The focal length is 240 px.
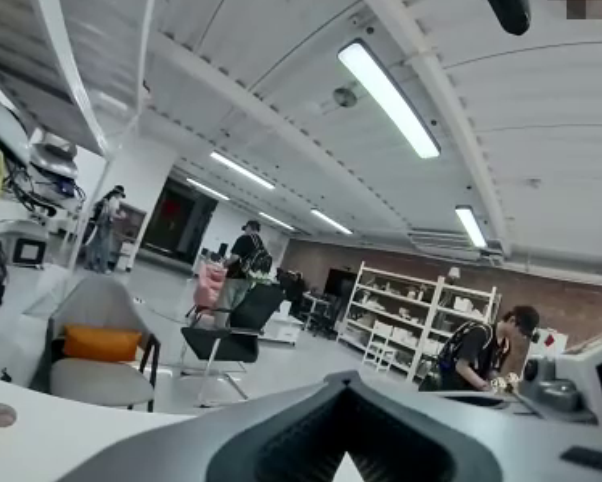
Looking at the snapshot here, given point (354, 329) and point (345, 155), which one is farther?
point (354, 329)

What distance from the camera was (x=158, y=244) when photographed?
4.831 meters

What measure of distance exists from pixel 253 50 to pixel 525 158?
2815 millimetres

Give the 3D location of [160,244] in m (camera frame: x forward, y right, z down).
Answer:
(4.847, -2.938, 0.032)

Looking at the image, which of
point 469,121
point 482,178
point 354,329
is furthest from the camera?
point 354,329

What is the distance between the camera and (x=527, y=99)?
1247mm

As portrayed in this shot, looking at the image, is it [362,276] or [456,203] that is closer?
[456,203]

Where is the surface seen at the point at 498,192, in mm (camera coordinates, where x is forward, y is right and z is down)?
(2417, 2399, -653)

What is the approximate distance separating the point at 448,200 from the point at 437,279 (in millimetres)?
1710

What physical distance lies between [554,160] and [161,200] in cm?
612.0

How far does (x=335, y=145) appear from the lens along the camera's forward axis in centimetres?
312.4

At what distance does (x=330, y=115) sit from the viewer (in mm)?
2587

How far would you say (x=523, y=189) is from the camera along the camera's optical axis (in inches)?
82.62

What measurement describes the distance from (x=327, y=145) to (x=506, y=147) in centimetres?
215.2

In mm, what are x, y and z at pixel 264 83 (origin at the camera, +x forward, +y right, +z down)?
(2454, -428, -1714)

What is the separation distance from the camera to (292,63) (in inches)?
81.15

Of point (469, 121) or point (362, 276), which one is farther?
point (362, 276)

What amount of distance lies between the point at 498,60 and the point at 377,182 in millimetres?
2490

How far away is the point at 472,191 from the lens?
104.27 inches

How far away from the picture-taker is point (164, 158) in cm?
479.7

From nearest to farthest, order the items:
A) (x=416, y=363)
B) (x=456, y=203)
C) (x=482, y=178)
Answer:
(x=482, y=178) < (x=456, y=203) < (x=416, y=363)

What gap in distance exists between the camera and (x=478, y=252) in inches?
145.37

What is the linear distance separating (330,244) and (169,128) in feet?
13.313
